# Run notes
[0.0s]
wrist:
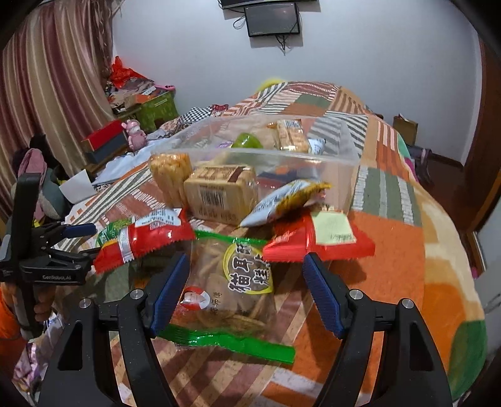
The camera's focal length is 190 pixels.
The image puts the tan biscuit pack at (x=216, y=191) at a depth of 0.192 metres.
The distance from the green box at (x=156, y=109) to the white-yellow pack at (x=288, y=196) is 1.731 metres.
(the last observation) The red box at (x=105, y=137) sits 0.902 metres from the camera.
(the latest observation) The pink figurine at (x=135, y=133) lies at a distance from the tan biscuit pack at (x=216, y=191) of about 1.084 metres.
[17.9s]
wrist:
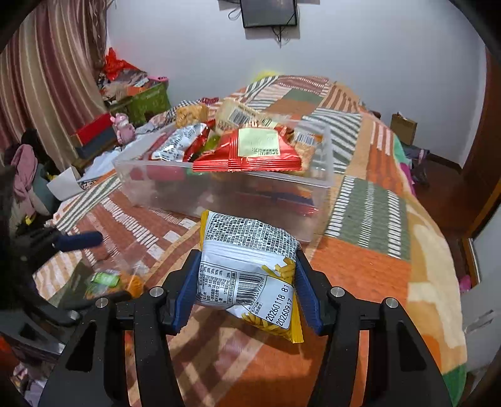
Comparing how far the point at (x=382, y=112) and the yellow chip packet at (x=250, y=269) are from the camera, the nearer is the yellow chip packet at (x=250, y=269).
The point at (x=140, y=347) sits 0.044 metres from the camera.
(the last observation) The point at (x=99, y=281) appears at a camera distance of 0.131 metres.
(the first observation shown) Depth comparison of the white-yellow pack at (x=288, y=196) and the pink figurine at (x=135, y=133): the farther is the pink figurine.
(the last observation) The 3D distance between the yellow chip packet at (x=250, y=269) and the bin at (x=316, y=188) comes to 0.077 metres.
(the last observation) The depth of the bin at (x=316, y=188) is 0.135 metres.
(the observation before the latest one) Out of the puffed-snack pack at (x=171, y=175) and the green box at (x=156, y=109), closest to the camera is the puffed-snack pack.
